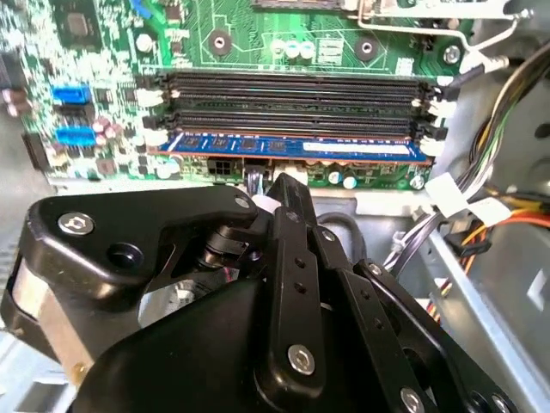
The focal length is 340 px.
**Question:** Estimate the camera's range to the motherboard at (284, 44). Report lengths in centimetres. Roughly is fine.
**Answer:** 17 centimeters.

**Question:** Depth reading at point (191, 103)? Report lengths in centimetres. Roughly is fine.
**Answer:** 19 centimeters.

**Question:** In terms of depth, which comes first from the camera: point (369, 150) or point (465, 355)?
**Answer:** Point (465, 355).

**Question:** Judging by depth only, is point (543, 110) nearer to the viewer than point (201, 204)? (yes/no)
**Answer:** No.

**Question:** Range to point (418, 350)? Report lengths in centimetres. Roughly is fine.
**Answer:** 10 centimeters.

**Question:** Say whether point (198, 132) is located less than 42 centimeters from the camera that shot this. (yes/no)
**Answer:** Yes.

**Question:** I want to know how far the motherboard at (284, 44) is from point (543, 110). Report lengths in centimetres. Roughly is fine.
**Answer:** 15 centimeters.

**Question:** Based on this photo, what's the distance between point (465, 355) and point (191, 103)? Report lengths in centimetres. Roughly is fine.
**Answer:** 17 centimeters.

